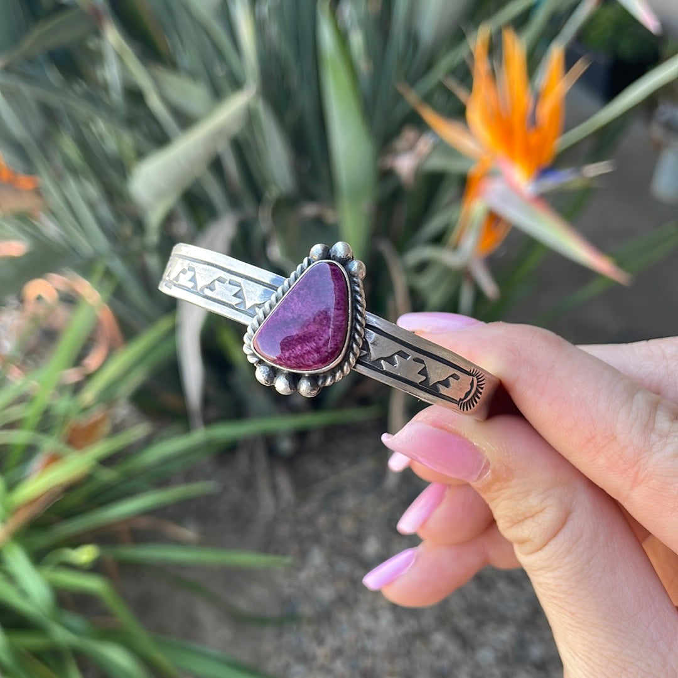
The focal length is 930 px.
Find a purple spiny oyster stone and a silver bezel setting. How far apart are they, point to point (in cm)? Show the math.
Purple spiny oyster stone: pixel (307, 322), depth ~ 15.5 cm
Silver bezel setting: pixel (353, 334), depth ~ 15.5 cm
Gap across the image ~ 0.8 cm
Depth gap = 15.5 - 15.5 = 0.0 cm
Distance = sqrt(gap across the image**2 + depth gap**2) = sqrt(0.8**2 + 0.0**2) = 0.8 cm
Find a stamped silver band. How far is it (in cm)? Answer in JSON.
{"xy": [376, 349], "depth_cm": 15.5}
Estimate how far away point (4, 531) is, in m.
0.22
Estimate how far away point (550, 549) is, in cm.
15.7
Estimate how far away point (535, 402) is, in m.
0.16
